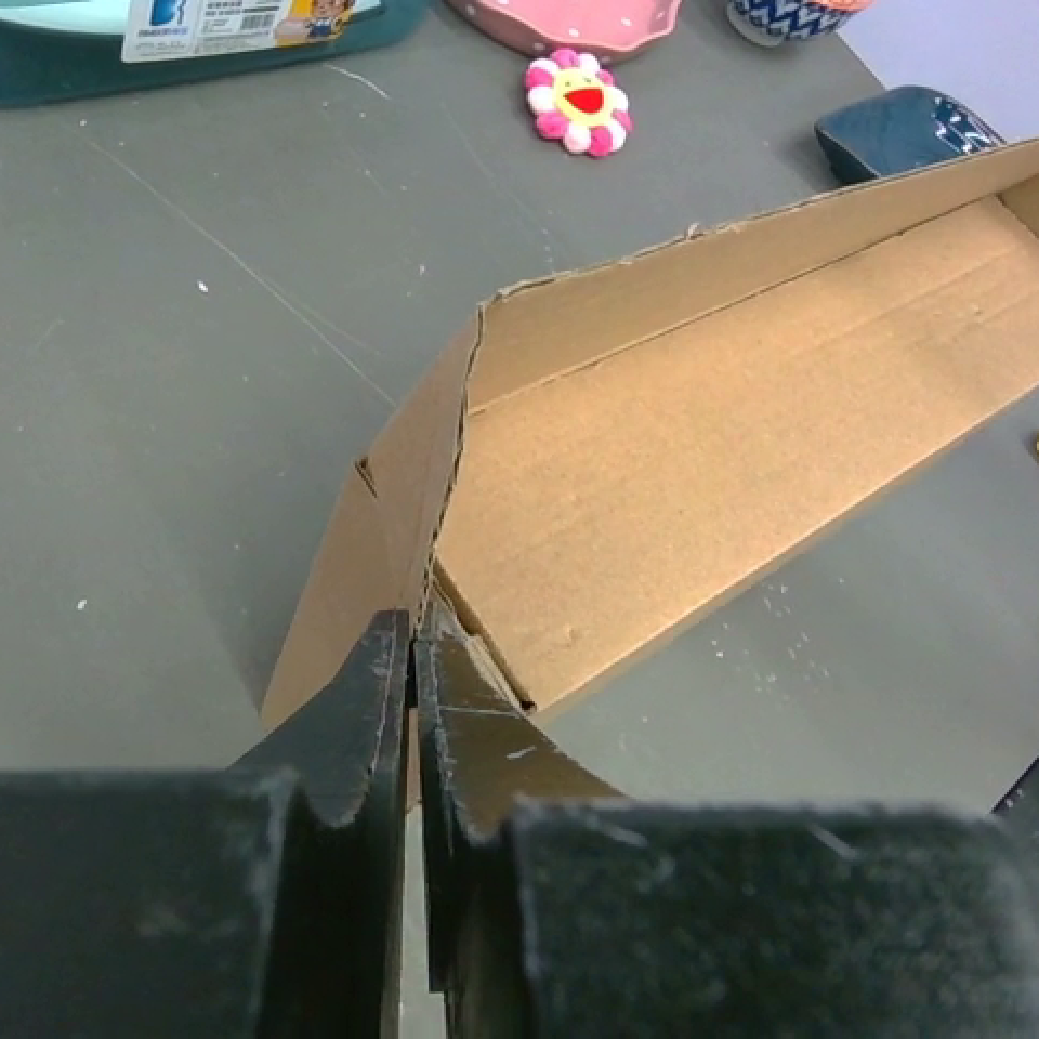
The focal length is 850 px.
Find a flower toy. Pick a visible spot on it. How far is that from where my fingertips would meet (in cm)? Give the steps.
Where the fingertips would meet: at (412, 630), depth ~ 14.9 cm
Flower toy: at (576, 102), depth ~ 50.2 cm
Forward = object depth - fingertip depth = 50.2 - 14.9 = 35.3 cm
Right of the fingertips ~ 10.0 cm
Down from the fingertips ~ -26.9 cm
Straight-line distance = sqrt(forward**2 + right**2 + down**2) = sqrt(35.3**2 + 10.0**2 + (-26.9)**2) = 45.5 cm
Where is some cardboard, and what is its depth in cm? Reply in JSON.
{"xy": [643, 427], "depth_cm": 19.3}
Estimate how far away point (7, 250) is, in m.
0.367
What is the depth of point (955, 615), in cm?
44.8
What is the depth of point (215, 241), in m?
0.402
